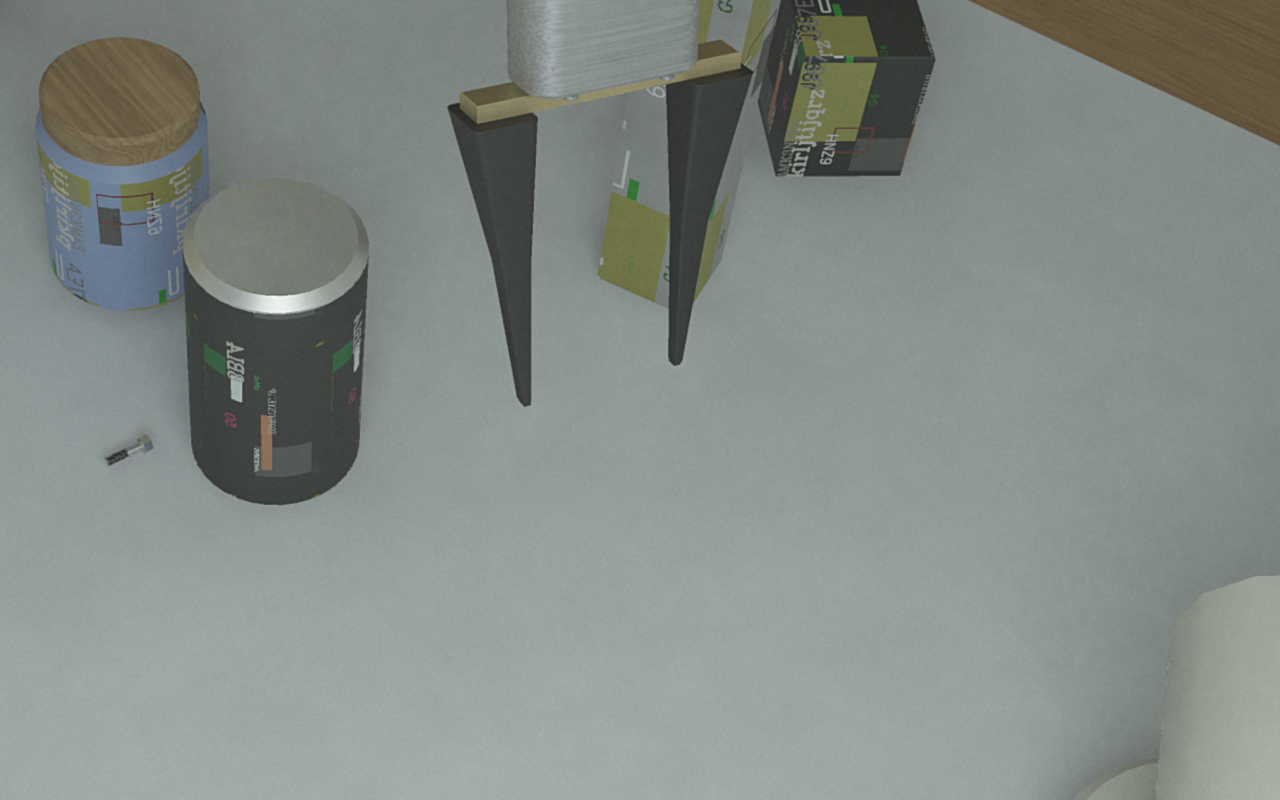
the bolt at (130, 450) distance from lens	87.2 cm
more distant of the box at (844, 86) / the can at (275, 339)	the box
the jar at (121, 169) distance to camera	85.8 cm
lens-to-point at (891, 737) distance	83.8 cm
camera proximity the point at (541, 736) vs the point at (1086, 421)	the point at (541, 736)
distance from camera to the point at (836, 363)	95.4 cm
